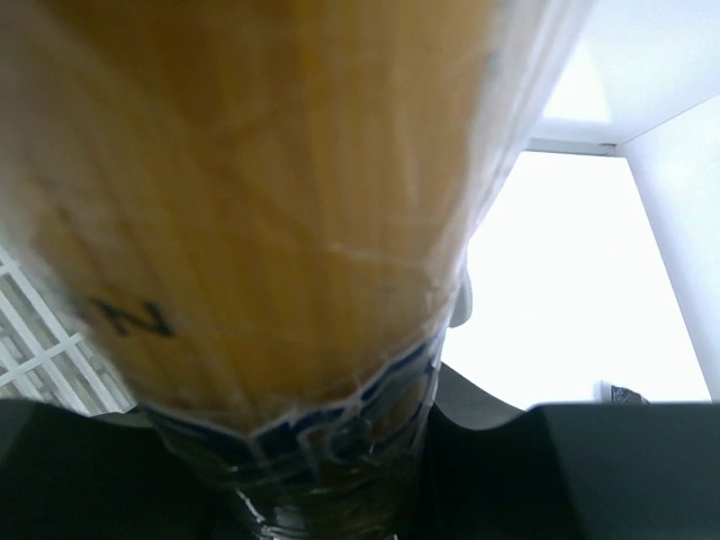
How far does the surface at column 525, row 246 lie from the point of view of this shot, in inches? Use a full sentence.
Looking through the camera, the surface at column 525, row 246 is about 26.3 inches away.
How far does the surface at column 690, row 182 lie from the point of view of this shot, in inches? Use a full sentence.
Looking through the camera, the surface at column 690, row 182 is about 30.6 inches away.
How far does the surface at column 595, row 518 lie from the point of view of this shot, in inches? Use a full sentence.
Looking through the camera, the surface at column 595, row 518 is about 1.1 inches away.
